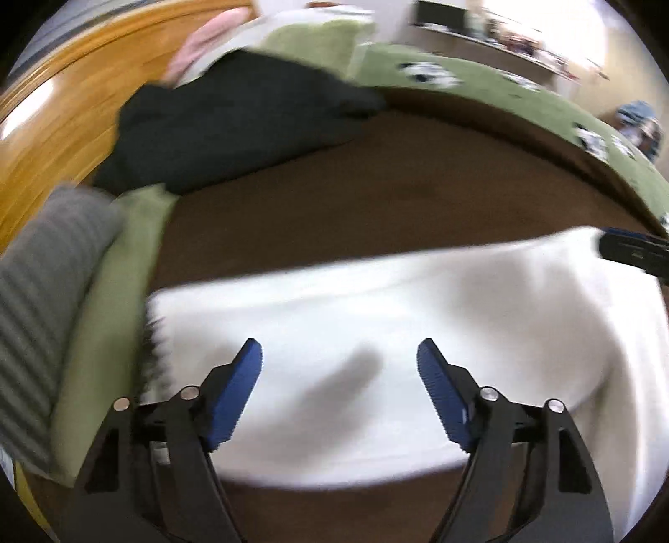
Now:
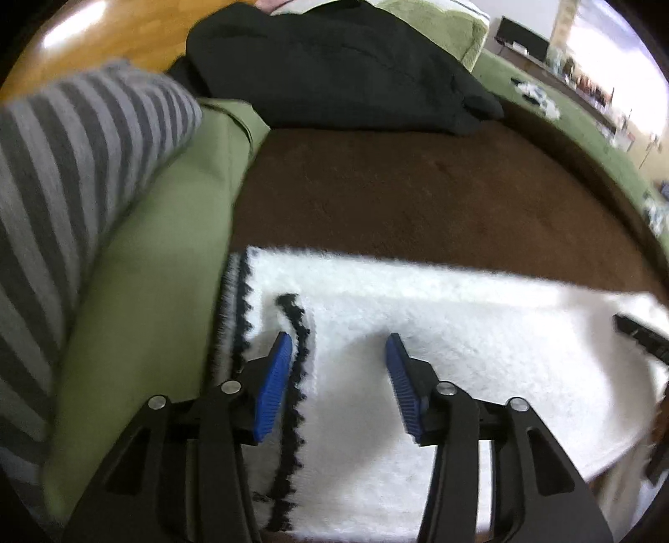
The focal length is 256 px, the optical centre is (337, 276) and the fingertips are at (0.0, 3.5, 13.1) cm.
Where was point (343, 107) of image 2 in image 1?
[227, 161]
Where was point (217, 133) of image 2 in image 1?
[136, 219]
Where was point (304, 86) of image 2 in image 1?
[197, 153]
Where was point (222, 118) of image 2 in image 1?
[139, 205]
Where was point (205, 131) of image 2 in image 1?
[127, 220]
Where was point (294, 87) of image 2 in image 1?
[190, 156]
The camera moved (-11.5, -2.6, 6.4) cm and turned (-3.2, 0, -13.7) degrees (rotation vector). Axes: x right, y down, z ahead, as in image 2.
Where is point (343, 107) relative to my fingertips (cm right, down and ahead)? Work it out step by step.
Same point in image 1: (227, 161)
Lens distortion: too large to triangulate
Depth by eye: about 23.2 cm
Right of the camera: about 0.7 cm
Down from the camera: about -18.2 cm
From the fingertips = (right, down, depth) - fingertips = (0.7, -18.2, 23.2) - (0.0, 3.5, 13.1) = (0.7, -21.7, 10.1) cm
Would the fingertips close on that exact spot? no
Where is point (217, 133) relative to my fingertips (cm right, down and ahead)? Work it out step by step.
Same point in image 1: (136, 219)
Lens distortion: too large to triangulate
Depth by eye: about 14.6 cm
Right of the camera: about -8.5 cm
Down from the camera: about -10.1 cm
From the fingertips = (right, down, depth) - fingertips = (-8.5, -10.1, 14.6) - (0.0, 3.5, 13.1) = (-8.5, -13.6, 1.5) cm
Would the fingertips close on that exact spot? no
